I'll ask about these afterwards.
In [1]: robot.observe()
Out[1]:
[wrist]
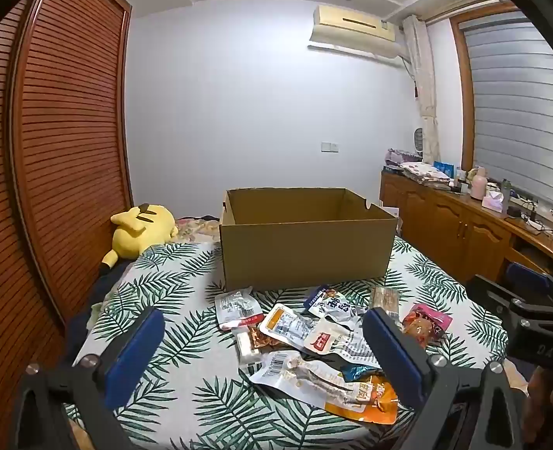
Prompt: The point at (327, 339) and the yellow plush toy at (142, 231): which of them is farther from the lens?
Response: the yellow plush toy at (142, 231)

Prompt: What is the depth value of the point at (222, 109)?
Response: 1.895 metres

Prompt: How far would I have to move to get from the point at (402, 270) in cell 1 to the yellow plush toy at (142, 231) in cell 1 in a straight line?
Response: 0.977 metres

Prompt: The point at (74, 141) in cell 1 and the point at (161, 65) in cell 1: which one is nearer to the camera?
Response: the point at (74, 141) in cell 1

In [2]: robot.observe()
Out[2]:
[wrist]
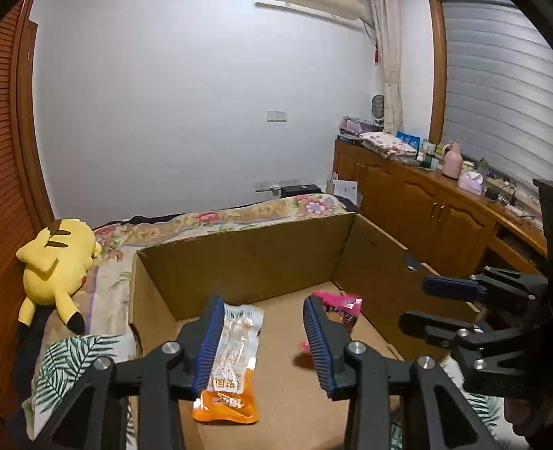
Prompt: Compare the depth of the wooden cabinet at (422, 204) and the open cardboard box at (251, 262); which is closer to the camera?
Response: the open cardboard box

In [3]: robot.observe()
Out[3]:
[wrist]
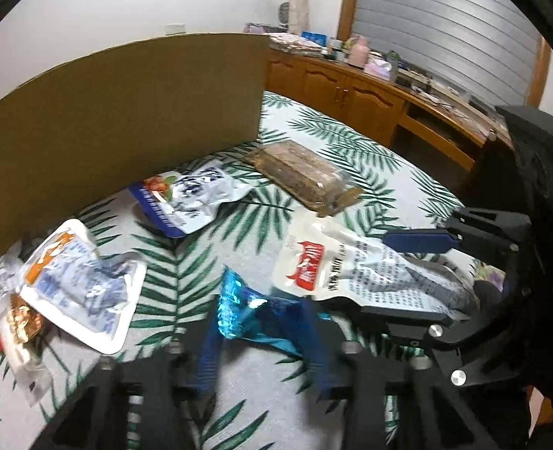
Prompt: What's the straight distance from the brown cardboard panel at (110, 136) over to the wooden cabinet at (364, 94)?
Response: 1.387 metres

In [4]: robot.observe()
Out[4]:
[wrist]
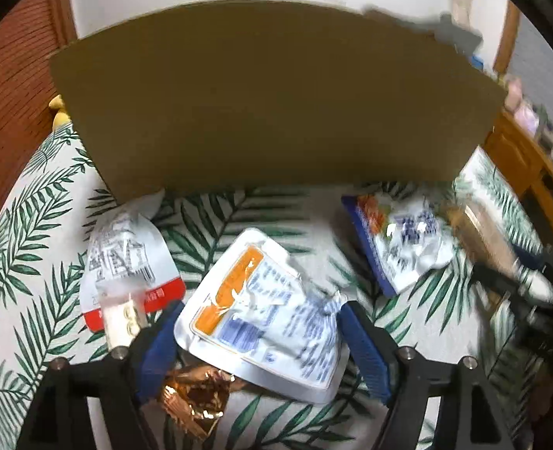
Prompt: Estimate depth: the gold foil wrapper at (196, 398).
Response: 0.075 metres

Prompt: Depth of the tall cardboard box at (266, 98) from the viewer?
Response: 0.108 metres

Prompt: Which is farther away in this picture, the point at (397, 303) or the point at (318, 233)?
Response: the point at (318, 233)

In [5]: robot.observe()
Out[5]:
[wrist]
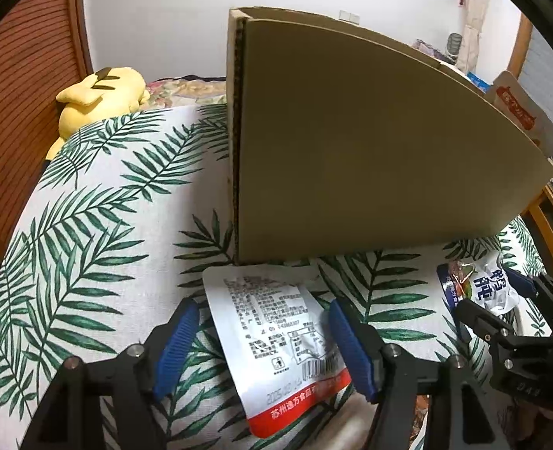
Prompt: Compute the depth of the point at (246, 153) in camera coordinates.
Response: 0.075 metres

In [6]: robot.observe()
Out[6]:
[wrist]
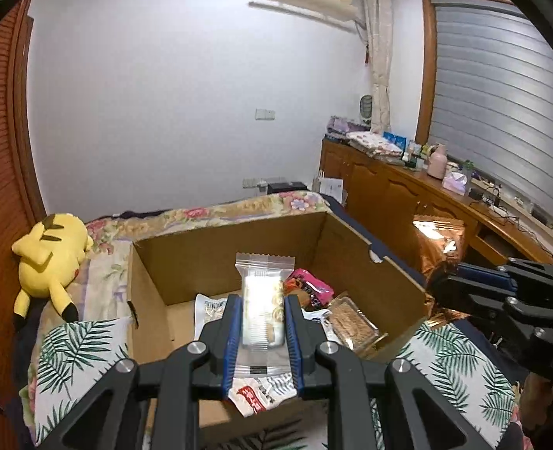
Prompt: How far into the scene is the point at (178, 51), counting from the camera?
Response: 1.288 metres

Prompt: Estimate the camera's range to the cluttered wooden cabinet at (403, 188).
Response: 1.432 metres

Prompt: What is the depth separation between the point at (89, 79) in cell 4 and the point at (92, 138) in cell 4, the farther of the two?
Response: 0.028 metres

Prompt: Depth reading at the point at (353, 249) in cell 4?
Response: 0.144 metres

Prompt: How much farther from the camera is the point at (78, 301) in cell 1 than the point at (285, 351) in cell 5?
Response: 0.501 metres

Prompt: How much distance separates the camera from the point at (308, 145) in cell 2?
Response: 2.051 metres

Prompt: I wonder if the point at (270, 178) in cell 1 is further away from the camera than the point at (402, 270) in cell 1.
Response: yes

